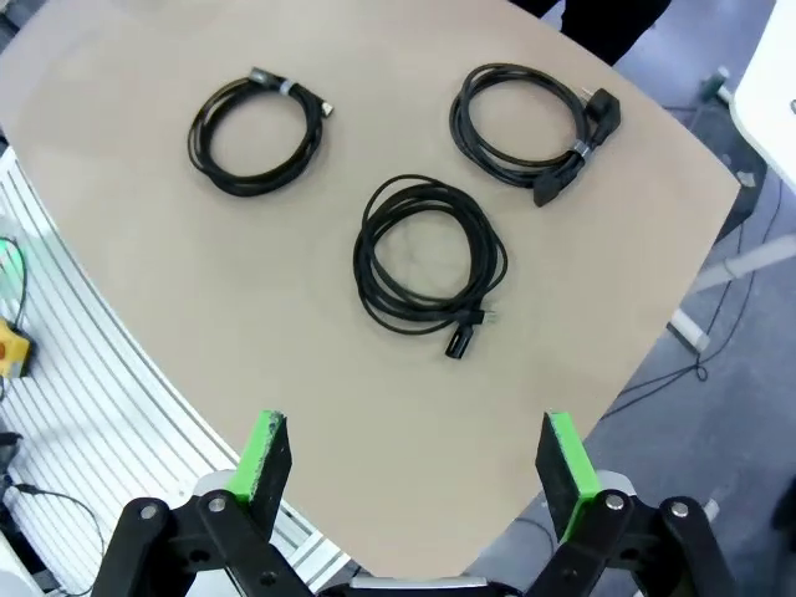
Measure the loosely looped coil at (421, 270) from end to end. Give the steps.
Physical size ≈ 14.7 cm
Endpoints: (395, 331), (458, 189)
Apparent size = √((458 - 395)² + (331 - 189)²) = 155 px
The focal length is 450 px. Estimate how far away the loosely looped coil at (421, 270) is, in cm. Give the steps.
Depth = focal length × physical size / apparent size = 450 × 14.7 / 155 = 42.7 cm
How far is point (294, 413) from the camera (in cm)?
41.2
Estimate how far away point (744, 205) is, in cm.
87.4
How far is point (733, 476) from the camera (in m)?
1.16
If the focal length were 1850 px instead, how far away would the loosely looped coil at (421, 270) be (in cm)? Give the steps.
Depth = focal length × physical size / apparent size = 1850 × 14.7 / 155 = 175.5 cm
